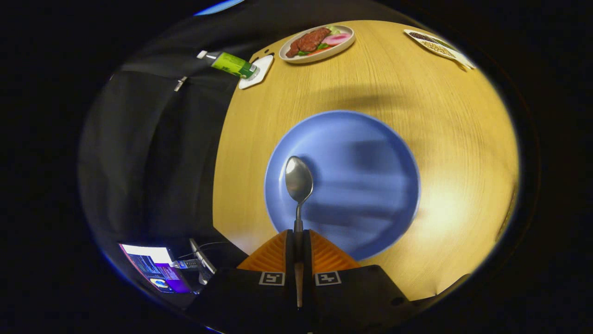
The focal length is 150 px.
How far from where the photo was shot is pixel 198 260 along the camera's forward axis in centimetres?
55.2

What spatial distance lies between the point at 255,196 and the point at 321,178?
151 millimetres

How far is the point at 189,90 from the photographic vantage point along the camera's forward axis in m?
0.51

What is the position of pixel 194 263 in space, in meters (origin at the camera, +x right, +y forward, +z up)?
(-0.595, 0.538, -0.579)

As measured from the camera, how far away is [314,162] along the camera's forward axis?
0.685 feet

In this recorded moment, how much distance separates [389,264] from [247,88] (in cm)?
55.8

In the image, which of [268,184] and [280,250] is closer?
[280,250]

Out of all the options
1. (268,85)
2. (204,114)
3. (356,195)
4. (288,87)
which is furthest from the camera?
(204,114)

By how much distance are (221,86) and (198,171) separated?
547 millimetres

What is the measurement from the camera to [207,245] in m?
0.63

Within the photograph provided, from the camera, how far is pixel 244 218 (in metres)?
0.30

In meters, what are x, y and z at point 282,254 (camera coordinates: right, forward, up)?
(-0.013, 0.092, -0.066)

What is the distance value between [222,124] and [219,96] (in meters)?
0.19

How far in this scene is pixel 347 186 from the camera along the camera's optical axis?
0.593 feet

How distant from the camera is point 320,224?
194 millimetres

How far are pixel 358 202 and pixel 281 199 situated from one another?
0.12m

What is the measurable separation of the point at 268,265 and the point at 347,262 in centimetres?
5.0

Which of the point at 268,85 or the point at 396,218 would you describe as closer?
the point at 396,218

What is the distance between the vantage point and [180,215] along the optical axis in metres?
0.62

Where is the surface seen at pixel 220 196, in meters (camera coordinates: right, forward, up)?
(-0.218, 0.372, -0.075)

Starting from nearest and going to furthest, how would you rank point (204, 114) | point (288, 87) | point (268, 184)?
point (268, 184)
point (288, 87)
point (204, 114)

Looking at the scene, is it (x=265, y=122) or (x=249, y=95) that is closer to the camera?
(x=265, y=122)

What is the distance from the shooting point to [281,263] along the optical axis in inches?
3.17
